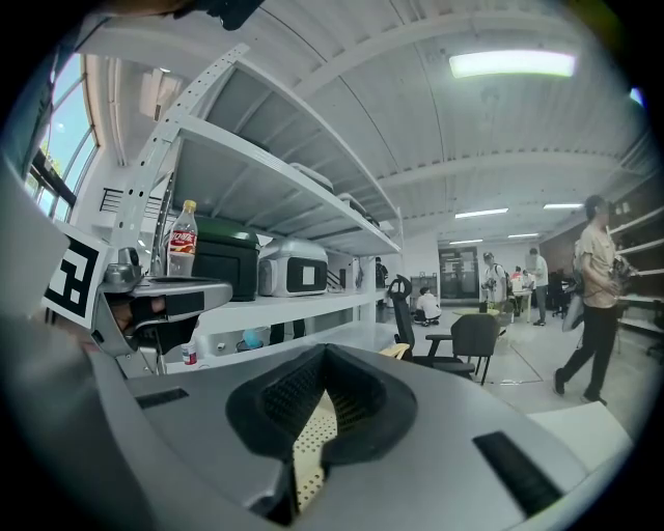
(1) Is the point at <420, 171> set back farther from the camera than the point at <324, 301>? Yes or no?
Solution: Yes
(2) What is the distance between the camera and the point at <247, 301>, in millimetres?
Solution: Approx. 436 millimeters
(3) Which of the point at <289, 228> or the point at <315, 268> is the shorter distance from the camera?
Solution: The point at <315, 268>
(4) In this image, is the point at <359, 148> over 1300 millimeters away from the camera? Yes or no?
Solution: Yes
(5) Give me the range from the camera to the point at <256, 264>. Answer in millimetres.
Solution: Approx. 463 millimeters
